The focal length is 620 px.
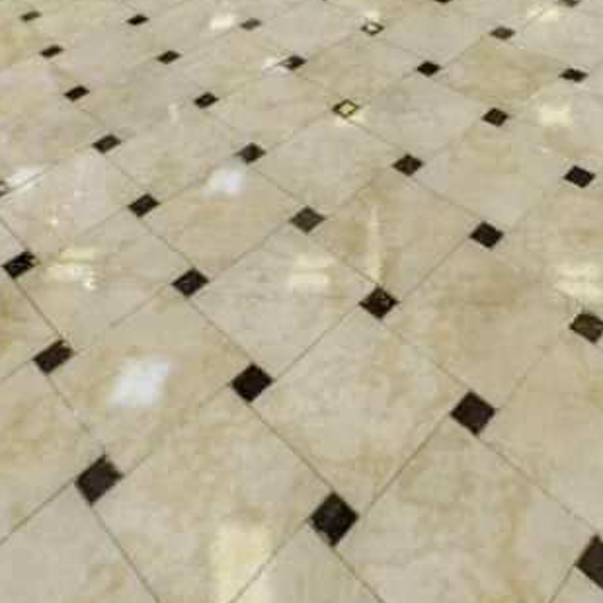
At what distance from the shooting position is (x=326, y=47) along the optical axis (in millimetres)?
2800

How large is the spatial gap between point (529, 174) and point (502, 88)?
1.73 feet

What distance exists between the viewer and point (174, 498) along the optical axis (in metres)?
1.74

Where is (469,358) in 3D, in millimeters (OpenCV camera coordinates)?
(486, 154, 1794)

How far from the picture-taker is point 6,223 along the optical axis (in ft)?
7.99

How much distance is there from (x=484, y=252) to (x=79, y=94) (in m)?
1.98

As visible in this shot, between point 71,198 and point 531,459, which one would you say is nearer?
point 531,459

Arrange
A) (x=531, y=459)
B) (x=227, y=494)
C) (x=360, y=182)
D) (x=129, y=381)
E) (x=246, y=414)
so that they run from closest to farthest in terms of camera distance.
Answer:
(x=531, y=459) < (x=227, y=494) < (x=246, y=414) < (x=129, y=381) < (x=360, y=182)

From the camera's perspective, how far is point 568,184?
2087 millimetres

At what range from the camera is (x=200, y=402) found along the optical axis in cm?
188

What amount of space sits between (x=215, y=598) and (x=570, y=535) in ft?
2.70

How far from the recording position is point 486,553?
1521 millimetres

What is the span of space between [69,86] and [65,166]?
22.6 inches

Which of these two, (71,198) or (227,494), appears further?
(71,198)

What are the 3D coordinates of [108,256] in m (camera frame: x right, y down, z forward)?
(-0.65, -0.17, 2.26)

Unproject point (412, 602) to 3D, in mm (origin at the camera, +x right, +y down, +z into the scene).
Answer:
(259, 648, 1502)

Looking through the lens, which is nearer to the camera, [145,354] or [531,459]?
[531,459]

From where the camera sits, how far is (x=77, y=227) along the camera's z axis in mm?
2363

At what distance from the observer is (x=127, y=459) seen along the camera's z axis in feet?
5.98

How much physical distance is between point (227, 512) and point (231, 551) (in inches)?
3.5

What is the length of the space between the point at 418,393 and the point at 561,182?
956mm

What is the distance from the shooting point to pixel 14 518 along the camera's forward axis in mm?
1794

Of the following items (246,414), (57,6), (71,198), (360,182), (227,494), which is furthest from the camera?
(57,6)
